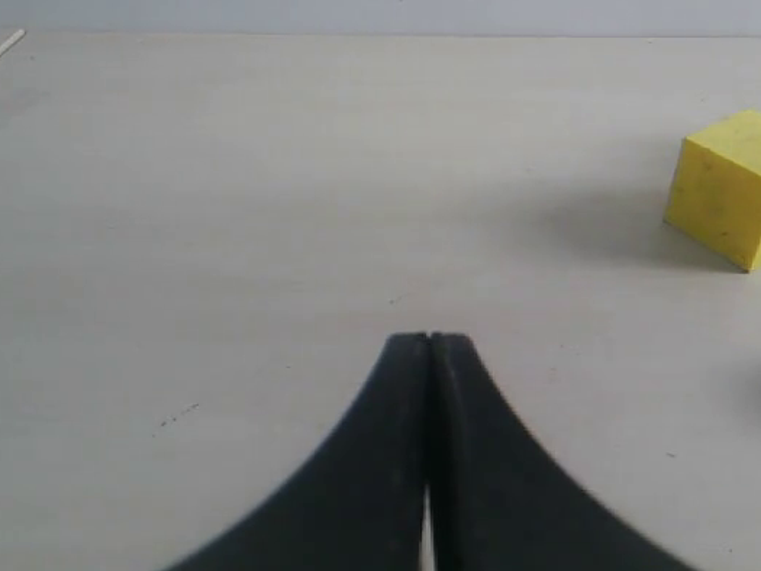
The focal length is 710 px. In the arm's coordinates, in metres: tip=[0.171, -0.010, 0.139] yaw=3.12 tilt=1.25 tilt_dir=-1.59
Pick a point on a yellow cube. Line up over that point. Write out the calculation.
Yellow cube: pixel (754, 177)
Going straight down, the gripper lands: below the picture
Error right in the picture ≈ 0.167 m
Error up in the picture ≈ 0.225 m
Picture right, in the arm's axes = (cos(yaw), sin(yaw)) = (cos(3.12), sin(3.12)) = (-1.000, 0.022)
Picture up, in the arm's axes = (-sin(yaw), cos(yaw)) = (-0.022, -1.000)
Move = error right × picture right + error up × picture up = 0.167 × (-1.000, 0.022) + 0.225 × (-0.022, -1.000) = (-0.172, -0.221) m
Target = tip + move = (0.171, -0.010) + (-0.172, -0.221) = (-0.001, -0.231) m
Length of the move = √((-0.172)² + (-0.221)²) = 0.280 m
Already lined up (within 0.02 m)? 0.280 ≥ 0.02, so no
